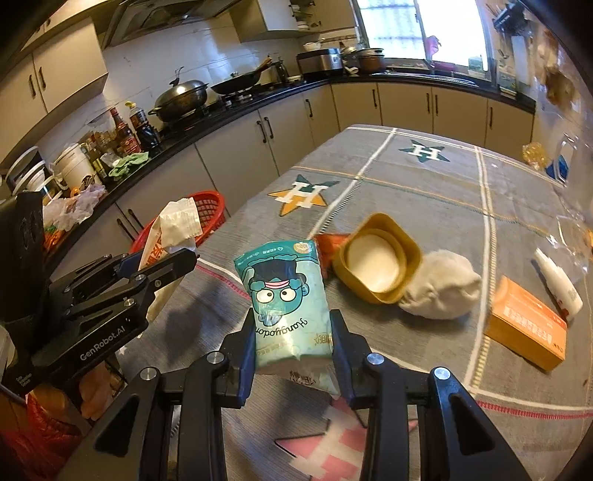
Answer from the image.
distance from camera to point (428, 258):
16.3 centimetres
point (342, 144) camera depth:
43.2 centimetres
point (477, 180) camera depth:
27.3 centimetres
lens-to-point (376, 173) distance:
33.2 centimetres
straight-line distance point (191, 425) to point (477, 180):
44.5 centimetres
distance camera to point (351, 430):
12.4 centimetres
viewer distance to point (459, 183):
27.6 centimetres
